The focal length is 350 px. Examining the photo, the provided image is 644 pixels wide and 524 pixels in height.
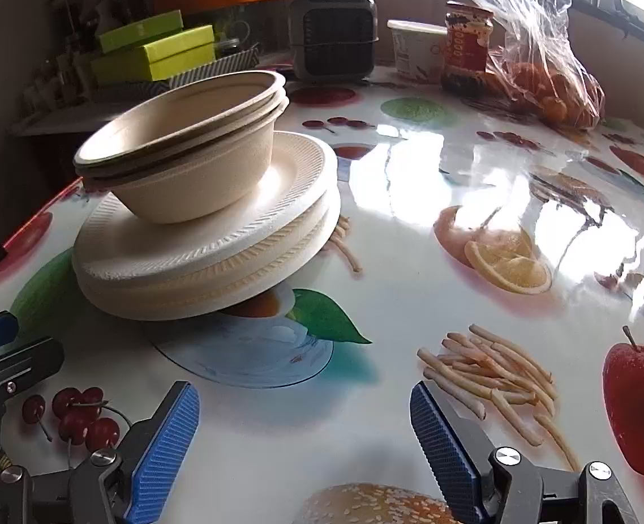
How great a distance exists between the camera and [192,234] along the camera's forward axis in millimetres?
179

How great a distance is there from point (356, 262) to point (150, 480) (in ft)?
0.472

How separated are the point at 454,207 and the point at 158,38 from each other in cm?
56.6

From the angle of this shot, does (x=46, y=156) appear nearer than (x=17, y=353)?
No

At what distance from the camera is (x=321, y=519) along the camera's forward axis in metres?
0.095

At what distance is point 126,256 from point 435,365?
168 millimetres

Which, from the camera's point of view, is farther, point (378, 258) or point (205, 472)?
point (378, 258)

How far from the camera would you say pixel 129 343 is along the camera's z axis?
15.1cm

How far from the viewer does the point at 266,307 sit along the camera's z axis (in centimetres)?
16.5

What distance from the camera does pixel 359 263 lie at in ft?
0.603

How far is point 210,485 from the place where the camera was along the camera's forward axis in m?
0.104

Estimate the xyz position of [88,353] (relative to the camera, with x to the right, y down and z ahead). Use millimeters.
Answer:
(-121, 45, 147)

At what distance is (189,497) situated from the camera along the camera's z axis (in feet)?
0.327

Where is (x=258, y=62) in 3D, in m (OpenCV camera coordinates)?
(-0.121, -0.405, 0.611)

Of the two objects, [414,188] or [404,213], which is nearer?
[404,213]

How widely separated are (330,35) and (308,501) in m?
0.476

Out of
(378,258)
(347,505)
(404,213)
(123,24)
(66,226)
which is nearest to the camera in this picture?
(347,505)

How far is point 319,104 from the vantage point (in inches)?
14.62

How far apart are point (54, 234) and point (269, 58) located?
0.605 metres

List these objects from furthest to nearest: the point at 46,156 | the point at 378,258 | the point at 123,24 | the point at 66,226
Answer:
the point at 46,156
the point at 123,24
the point at 66,226
the point at 378,258

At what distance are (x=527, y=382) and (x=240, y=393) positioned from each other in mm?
125

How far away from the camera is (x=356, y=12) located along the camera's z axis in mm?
369

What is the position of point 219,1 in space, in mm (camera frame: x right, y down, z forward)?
(-195, -538, 543)
